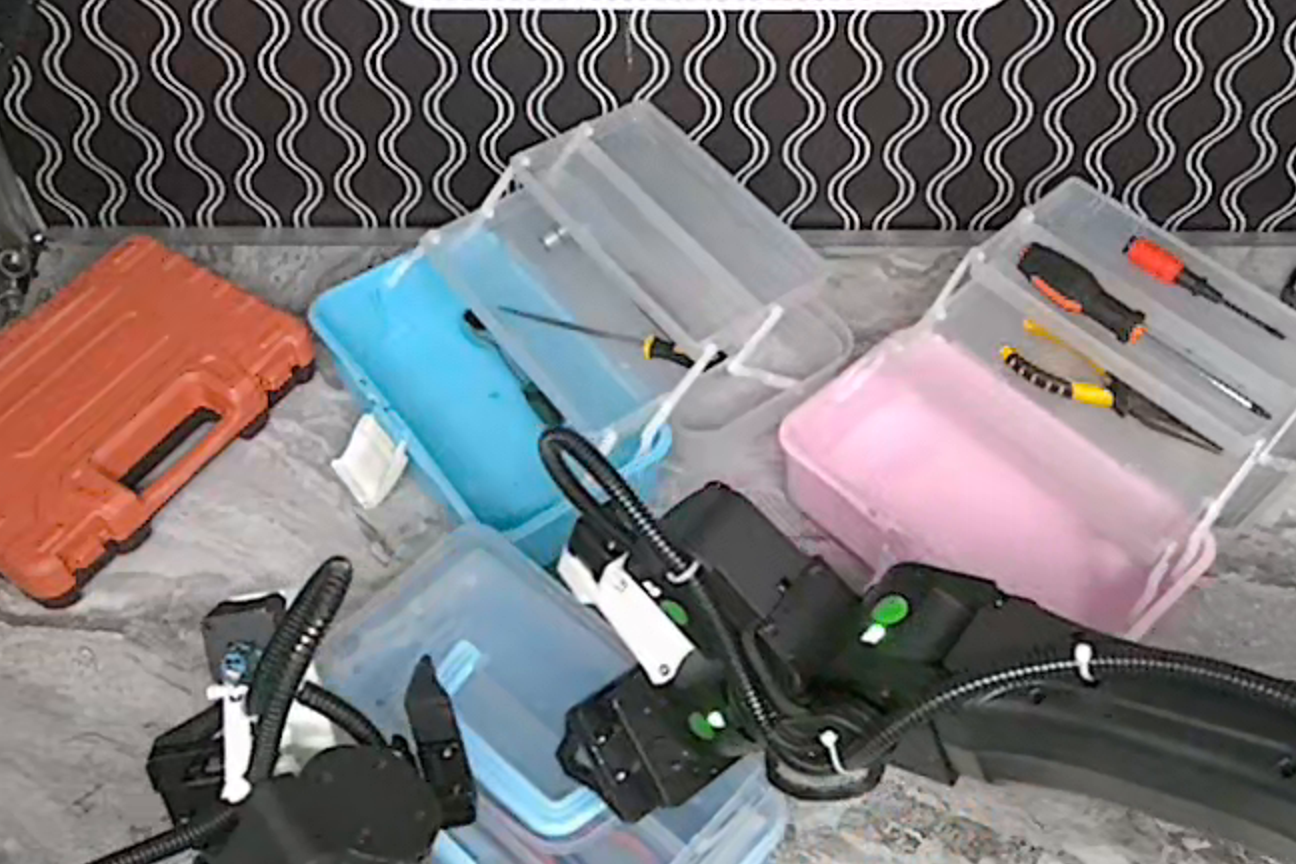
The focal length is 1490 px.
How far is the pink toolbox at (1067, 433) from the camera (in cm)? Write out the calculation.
Opposite edges: (926, 298), (1208, 568)
Actual size ≈ 26.1 cm
Apparent size = √((1208 − 926)² + (568 − 298)²) = 390 px
Depth = focal length × actual size ÷ apparent size = 1490 × 26.1 ÷ 390 = 99.7 cm
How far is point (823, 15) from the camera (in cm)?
111.0
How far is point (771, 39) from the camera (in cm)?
113.4
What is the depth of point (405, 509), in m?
1.052
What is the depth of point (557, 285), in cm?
109.0
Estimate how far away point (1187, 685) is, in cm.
52.8
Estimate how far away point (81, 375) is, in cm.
107.1
